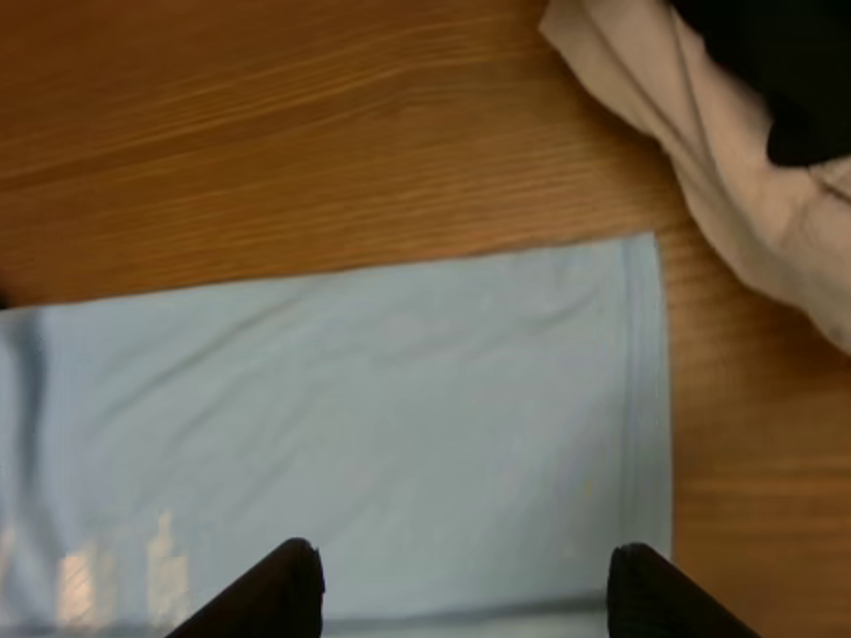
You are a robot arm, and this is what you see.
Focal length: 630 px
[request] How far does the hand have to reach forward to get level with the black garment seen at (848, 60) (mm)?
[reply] 123 millimeters
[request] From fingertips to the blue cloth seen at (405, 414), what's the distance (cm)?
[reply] 23.0 centimeters
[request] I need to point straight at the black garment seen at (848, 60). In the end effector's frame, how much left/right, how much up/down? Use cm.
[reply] 10.9 centimeters to the right; 7.1 centimeters up
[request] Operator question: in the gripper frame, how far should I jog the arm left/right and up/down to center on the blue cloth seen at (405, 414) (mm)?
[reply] 31 millimeters to the left; 95 millimeters down
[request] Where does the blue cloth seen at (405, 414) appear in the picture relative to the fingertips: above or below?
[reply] above
